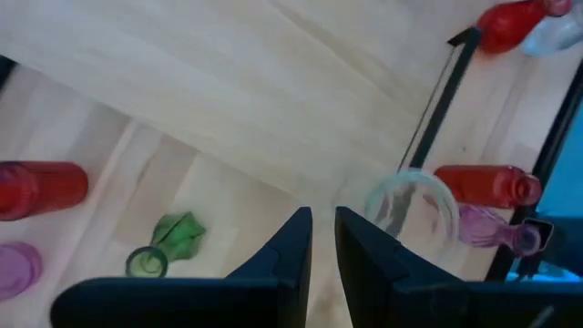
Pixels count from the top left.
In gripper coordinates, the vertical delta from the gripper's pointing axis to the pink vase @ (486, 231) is 153 mm down.
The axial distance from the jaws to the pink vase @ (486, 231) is 231 mm.
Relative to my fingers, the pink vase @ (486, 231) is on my right.
